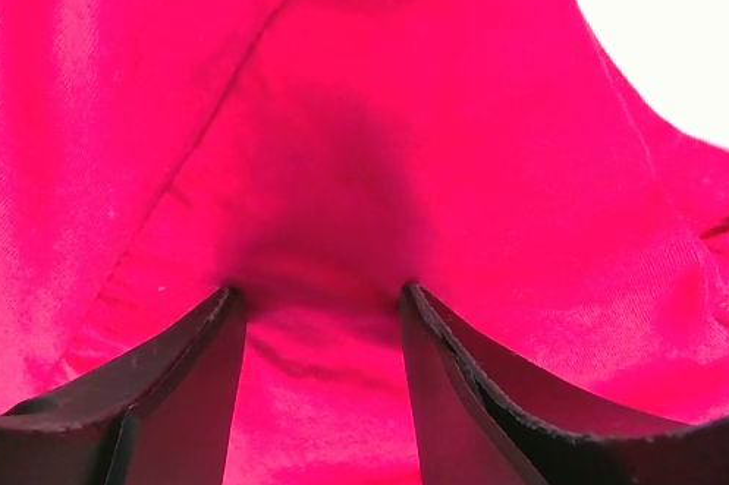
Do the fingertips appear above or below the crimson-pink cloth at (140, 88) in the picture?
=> below
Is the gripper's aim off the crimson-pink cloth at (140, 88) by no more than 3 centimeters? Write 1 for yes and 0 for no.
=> 0
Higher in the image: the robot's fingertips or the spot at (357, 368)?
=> the robot's fingertips
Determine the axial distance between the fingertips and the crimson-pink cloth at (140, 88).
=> 0.017 meters
